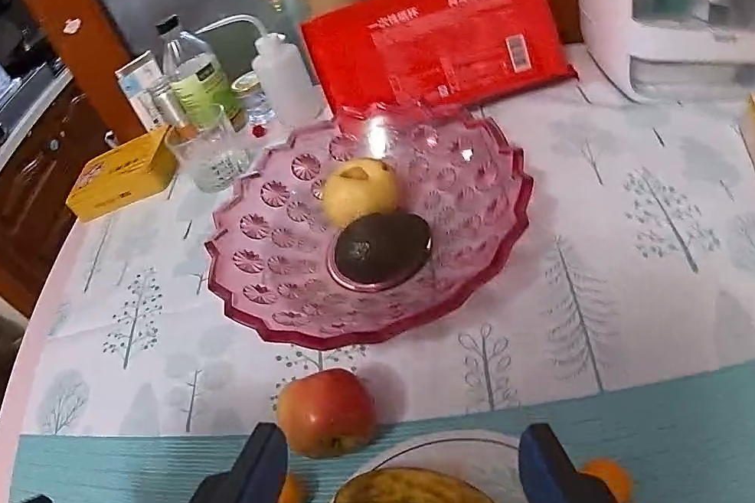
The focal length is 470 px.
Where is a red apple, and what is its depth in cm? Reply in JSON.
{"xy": [328, 412], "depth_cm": 28.9}
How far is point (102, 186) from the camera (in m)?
0.56
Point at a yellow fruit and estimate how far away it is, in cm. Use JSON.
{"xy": [358, 189], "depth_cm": 39.1}
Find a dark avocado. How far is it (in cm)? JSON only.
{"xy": [382, 246], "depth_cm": 36.9}
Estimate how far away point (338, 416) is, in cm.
29.0
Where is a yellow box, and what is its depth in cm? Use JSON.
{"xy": [122, 172], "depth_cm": 55.7}
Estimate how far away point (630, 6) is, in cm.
36.1
